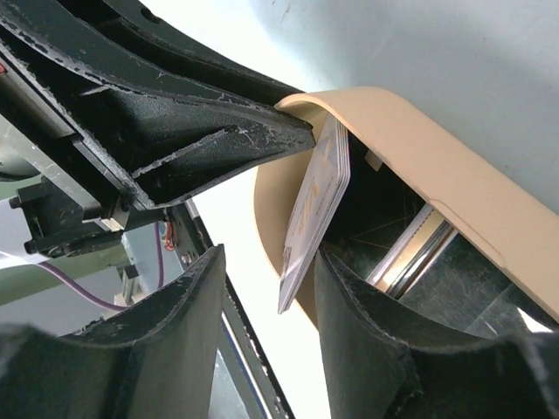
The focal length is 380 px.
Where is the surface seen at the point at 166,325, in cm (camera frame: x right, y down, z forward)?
(-2.2, 2.2, 7.2)

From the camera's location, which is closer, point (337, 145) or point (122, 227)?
point (337, 145)

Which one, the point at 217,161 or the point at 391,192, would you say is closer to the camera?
the point at 391,192

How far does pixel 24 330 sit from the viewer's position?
0.110 ft

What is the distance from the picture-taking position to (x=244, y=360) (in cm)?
42.6

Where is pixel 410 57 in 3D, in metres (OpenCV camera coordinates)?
(0.051, -0.060, 0.147)

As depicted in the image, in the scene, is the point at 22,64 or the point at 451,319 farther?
the point at 451,319

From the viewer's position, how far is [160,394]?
61 mm

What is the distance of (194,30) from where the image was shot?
0.941ft

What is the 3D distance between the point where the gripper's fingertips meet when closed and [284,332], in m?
0.193

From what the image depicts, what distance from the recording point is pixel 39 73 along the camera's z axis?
0.393 ft

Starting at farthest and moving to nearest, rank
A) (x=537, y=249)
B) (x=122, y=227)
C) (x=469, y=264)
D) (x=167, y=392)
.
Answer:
1. (x=122, y=227)
2. (x=469, y=264)
3. (x=537, y=249)
4. (x=167, y=392)

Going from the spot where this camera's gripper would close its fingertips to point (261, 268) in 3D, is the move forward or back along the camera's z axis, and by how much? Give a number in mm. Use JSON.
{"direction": "forward", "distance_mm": 170}

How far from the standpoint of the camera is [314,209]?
14.3 centimetres

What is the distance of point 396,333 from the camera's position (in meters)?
0.068

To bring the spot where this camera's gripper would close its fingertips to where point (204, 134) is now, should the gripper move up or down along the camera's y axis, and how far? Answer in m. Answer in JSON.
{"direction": "up", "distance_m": 0.048}

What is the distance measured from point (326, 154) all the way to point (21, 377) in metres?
0.128

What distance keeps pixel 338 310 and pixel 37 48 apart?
0.383ft

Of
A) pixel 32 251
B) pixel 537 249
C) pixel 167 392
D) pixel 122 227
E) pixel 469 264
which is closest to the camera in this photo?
pixel 167 392

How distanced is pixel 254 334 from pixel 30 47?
32.3 cm

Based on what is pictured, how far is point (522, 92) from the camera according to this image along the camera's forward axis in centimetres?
12.0

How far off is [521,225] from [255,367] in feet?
1.140

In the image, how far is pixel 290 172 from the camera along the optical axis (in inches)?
7.37

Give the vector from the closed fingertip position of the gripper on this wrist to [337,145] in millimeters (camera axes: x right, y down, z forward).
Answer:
(25, -40, -11)

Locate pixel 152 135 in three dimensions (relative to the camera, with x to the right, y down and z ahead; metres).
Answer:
(-0.054, -0.031, 0.158)

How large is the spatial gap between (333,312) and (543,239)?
6.7cm

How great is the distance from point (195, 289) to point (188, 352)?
19 millimetres
